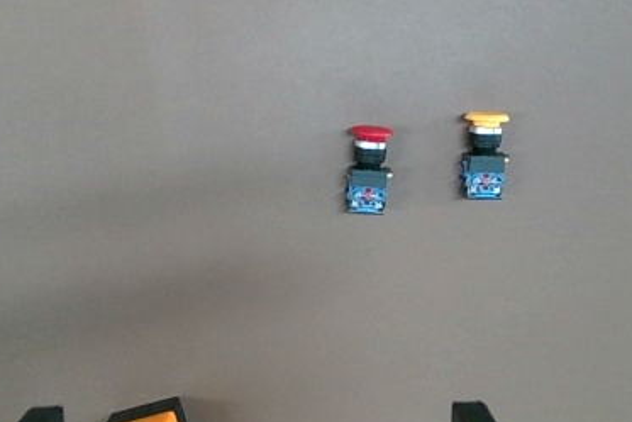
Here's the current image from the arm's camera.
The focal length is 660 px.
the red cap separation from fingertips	442 mm.
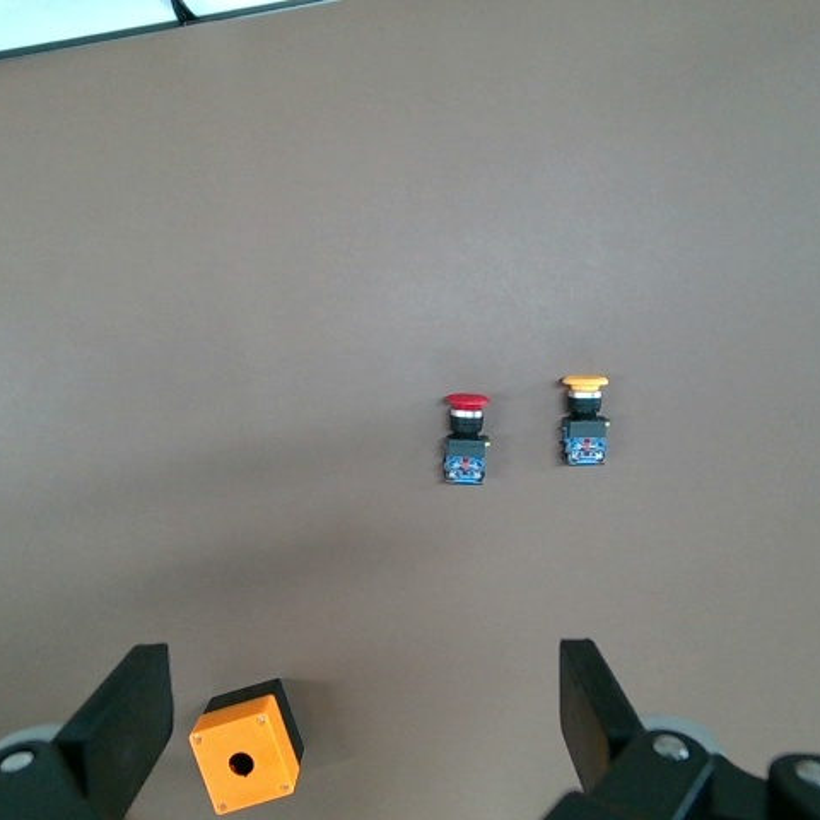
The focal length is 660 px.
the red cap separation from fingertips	425 mm.
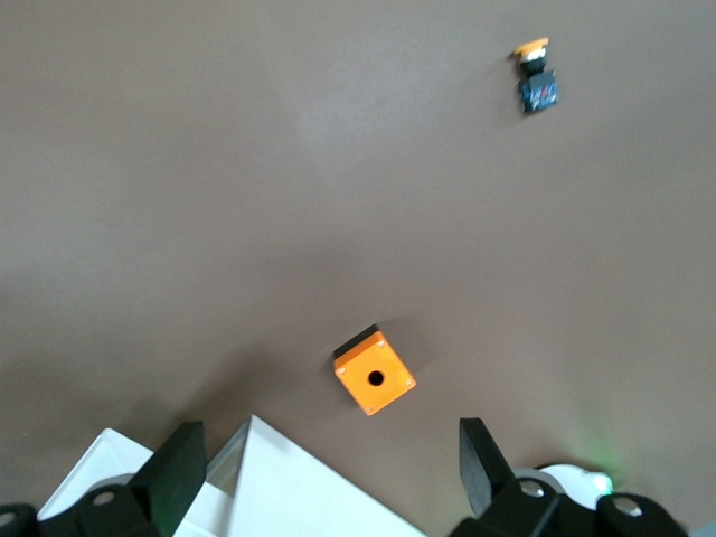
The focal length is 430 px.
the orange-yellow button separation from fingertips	375 mm.
